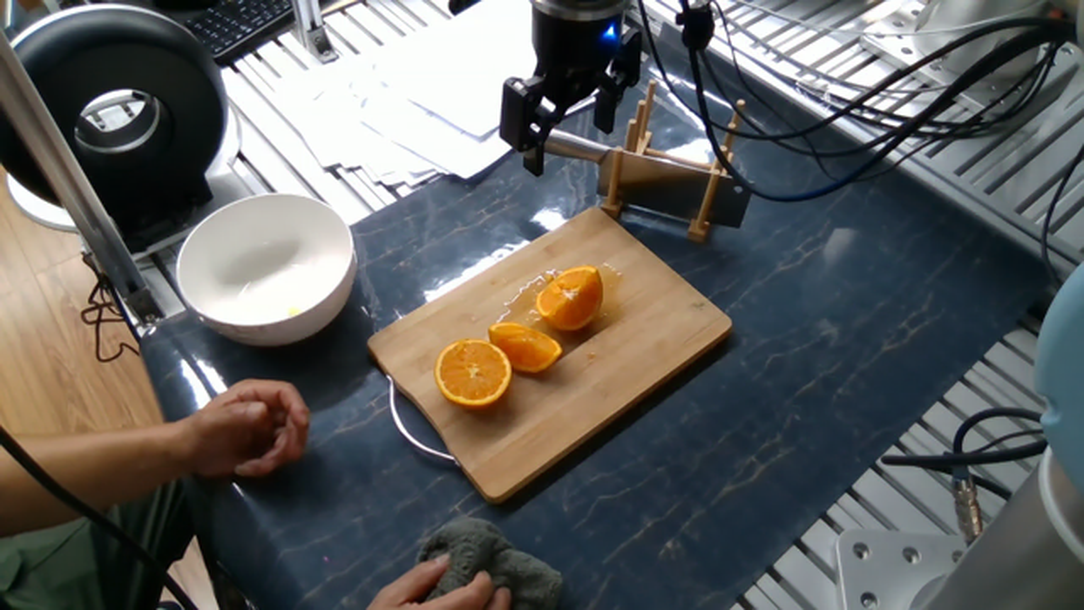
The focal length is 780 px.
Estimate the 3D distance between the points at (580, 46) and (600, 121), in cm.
14.5
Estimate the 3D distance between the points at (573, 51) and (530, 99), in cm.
5.1
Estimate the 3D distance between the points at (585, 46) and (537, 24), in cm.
4.4
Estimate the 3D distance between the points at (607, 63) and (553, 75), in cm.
6.5
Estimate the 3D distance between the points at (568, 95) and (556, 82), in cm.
1.7
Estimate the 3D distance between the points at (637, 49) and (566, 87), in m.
0.09
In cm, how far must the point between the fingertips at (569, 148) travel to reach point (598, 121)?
4.4
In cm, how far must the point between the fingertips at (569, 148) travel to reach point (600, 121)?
4.4
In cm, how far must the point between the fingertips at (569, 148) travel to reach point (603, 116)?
4.6
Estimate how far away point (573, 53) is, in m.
0.63
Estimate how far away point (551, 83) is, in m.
0.66
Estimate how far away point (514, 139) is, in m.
0.68
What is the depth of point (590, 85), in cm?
69.3
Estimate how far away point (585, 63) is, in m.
0.64
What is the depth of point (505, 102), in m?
0.66
